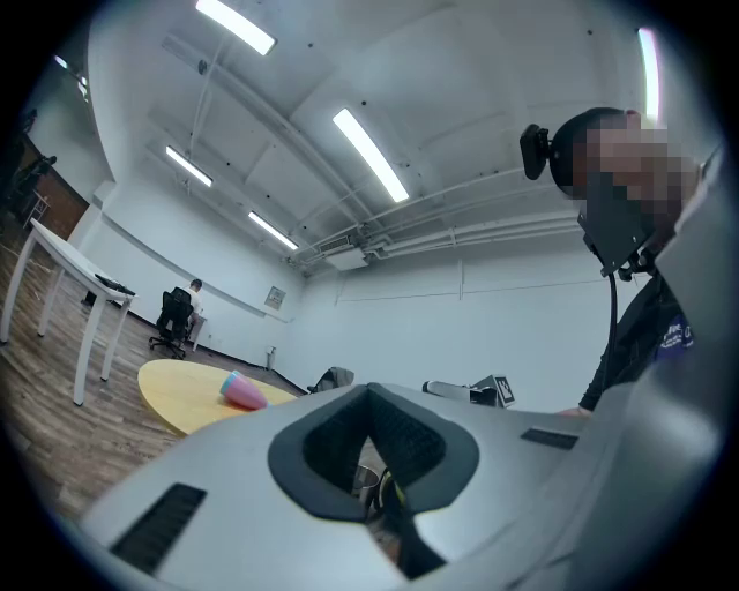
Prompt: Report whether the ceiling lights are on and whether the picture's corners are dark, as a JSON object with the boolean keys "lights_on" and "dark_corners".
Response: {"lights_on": true, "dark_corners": true}

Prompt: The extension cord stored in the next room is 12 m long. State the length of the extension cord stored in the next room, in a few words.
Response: 12 m

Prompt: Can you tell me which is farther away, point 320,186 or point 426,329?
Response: The farther one is point 320,186.

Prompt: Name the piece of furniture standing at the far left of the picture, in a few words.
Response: A white table

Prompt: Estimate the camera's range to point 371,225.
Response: Estimated at 3.97 m.

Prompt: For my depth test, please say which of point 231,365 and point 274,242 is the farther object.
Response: Point 274,242 is the more distant one.

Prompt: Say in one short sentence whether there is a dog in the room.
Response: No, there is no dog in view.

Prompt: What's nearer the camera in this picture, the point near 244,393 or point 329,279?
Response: The closer one is the point near 244,393.

